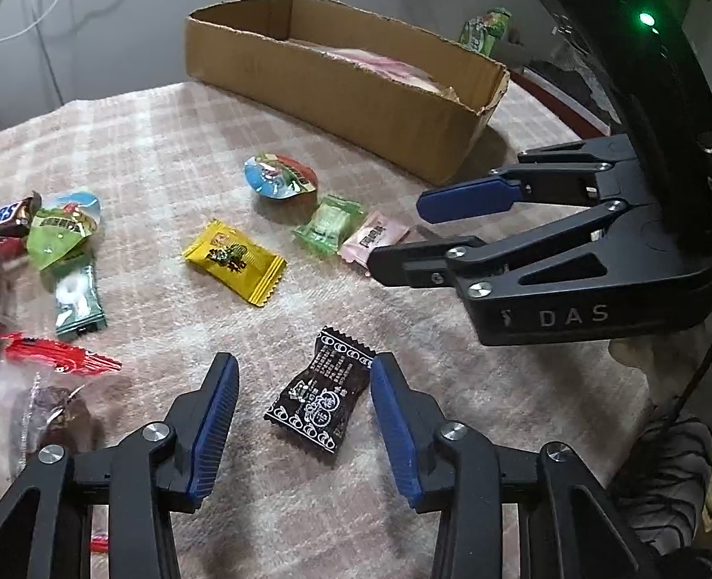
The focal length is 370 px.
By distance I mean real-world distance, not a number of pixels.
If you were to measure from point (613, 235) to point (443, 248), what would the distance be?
6.2cm

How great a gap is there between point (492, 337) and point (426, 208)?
0.362 feet

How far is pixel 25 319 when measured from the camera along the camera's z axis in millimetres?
116

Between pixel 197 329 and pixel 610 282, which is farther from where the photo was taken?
pixel 197 329

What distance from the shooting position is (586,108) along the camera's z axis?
2.549ft

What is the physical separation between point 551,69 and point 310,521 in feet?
4.170

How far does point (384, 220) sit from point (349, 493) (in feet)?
0.466

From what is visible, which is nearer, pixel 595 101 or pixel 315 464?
pixel 315 464

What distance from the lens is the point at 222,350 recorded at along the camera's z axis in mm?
137

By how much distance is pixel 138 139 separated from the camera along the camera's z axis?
0.646 ft

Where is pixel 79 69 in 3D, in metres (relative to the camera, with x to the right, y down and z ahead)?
(-0.476, -0.388, 0.416)

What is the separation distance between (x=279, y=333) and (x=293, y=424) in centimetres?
4.2

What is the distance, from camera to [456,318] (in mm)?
175

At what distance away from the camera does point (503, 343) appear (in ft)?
0.322

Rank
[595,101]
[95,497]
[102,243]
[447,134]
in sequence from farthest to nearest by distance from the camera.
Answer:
1. [595,101]
2. [447,134]
3. [102,243]
4. [95,497]

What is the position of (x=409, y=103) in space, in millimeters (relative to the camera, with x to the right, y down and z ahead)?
(34, -107, 193)

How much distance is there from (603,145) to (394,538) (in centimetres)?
18.7

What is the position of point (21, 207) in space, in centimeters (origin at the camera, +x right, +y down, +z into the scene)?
(-17.4, -4.1, 12.8)

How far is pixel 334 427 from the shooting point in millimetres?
124

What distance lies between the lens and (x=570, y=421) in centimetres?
15.5

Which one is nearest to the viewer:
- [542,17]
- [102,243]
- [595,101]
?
[102,243]

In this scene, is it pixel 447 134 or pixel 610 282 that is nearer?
pixel 610 282

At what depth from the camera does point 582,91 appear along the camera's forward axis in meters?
0.863
